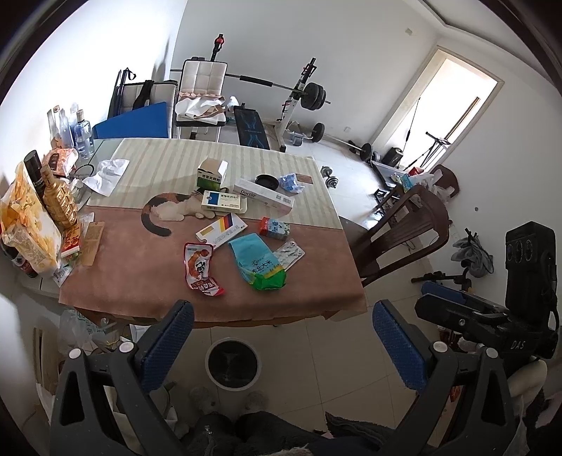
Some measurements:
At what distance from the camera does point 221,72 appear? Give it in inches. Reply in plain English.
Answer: Measured from the camera, point 221,72 is 56.7 inches away.
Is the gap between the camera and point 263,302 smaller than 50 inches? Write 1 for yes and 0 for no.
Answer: 1
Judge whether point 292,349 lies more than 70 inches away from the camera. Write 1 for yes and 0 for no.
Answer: 0
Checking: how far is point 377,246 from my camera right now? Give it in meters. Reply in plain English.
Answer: Point 377,246 sits 1.258 meters from the camera.
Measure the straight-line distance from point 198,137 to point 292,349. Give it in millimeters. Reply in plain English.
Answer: Going straight from point 198,137 to point 292,349 covers 2144 millimeters.
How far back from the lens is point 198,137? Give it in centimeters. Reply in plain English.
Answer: The distance from the camera to point 198,137 is 199.3 centimeters.
